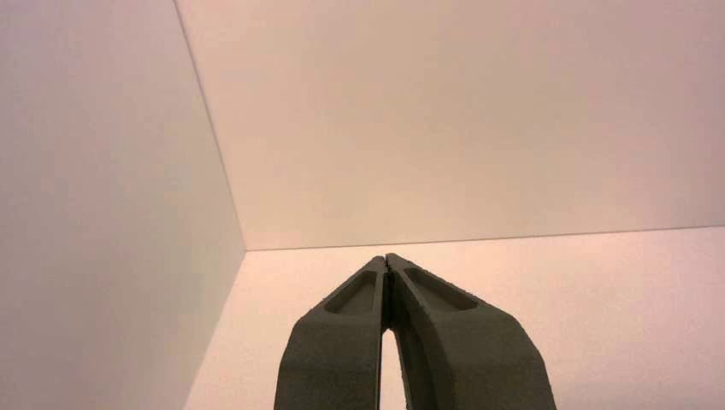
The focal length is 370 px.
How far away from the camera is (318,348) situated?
2.92 inches

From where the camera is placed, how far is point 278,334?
54.0 centimetres

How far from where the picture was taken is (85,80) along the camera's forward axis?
0.353 metres

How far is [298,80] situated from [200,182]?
210 millimetres

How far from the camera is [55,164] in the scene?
317 millimetres

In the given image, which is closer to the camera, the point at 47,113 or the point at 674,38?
the point at 47,113

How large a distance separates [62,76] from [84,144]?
0.201 feet

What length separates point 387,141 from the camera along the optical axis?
580 mm

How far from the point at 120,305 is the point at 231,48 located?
1.174 feet

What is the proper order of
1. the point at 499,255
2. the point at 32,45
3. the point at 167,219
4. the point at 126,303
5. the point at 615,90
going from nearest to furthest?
the point at 32,45, the point at 126,303, the point at 167,219, the point at 615,90, the point at 499,255

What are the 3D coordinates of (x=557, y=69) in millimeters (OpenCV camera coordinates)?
(272, -193, 511)

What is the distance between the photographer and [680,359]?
1.516ft

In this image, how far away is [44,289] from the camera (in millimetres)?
303

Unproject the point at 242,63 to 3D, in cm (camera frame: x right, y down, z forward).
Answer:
(-16.9, -20.6, 52.4)

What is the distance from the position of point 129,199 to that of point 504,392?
1.454 ft

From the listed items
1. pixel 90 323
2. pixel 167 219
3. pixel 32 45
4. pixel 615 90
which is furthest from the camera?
pixel 615 90

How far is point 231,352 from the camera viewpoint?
1.714ft

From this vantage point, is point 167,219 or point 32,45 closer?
point 32,45

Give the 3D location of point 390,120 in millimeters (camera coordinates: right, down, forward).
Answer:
(44, -133, 562)

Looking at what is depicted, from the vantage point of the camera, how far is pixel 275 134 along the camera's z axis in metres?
0.580

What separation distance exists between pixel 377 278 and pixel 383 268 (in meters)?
0.010

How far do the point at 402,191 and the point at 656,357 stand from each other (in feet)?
1.344

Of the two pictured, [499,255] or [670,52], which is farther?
[499,255]
